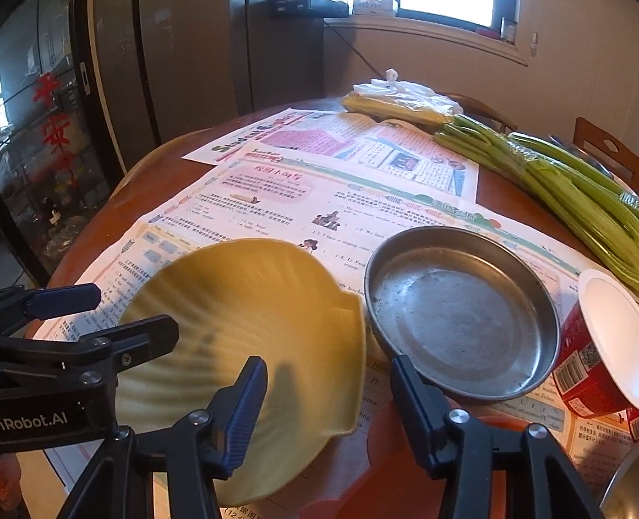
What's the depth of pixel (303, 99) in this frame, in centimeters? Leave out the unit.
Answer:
109.3
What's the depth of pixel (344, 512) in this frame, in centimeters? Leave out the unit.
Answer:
7.4
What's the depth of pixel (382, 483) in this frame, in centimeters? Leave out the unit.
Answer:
8.3
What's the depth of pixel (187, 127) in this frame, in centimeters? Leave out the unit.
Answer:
88.7
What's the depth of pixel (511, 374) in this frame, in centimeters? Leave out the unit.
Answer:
13.1
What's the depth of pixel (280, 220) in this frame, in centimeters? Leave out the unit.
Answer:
23.9
